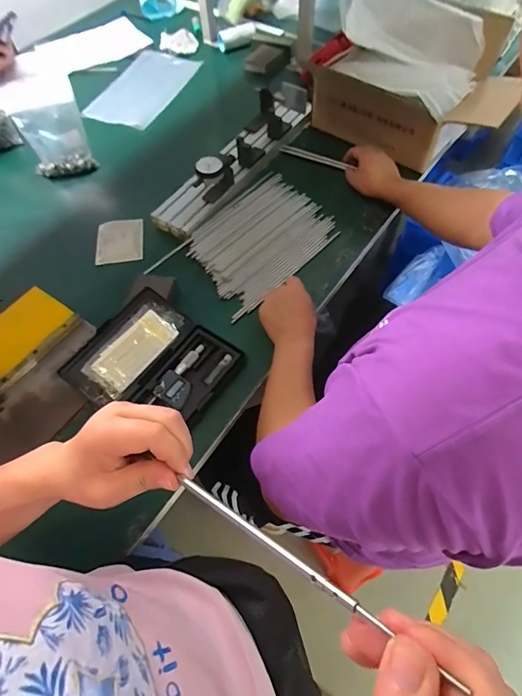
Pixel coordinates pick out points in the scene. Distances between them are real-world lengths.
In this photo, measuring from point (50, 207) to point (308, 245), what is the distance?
1.658 feet

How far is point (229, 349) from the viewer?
2.078ft

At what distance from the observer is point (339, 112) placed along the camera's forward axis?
846 millimetres

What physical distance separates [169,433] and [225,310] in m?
0.441

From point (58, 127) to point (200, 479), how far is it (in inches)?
30.96

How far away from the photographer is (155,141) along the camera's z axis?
0.980 metres

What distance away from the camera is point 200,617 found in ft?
1.163

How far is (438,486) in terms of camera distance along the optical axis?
0.793 feet

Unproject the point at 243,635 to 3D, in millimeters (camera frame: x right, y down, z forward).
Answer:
(-16, 275, 385)

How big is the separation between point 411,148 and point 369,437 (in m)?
0.729

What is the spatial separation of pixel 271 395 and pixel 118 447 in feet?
1.115

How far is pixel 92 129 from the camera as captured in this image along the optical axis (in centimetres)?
87.8

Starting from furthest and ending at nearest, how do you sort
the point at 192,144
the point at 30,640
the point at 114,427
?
the point at 192,144 > the point at 114,427 > the point at 30,640

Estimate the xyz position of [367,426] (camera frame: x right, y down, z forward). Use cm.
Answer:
(7.3, 5.3, 27.4)

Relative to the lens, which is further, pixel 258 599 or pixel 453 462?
pixel 258 599

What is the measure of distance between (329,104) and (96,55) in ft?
2.529

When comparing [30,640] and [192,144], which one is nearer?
[30,640]

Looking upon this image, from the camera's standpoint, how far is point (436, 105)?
0.731 m

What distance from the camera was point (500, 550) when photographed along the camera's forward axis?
0.836ft

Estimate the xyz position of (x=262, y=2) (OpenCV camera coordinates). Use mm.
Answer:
(4, -956, 1112)

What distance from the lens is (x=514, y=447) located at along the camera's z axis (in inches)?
8.69

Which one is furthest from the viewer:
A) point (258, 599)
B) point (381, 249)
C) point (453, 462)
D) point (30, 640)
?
point (381, 249)

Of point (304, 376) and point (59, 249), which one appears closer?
point (304, 376)
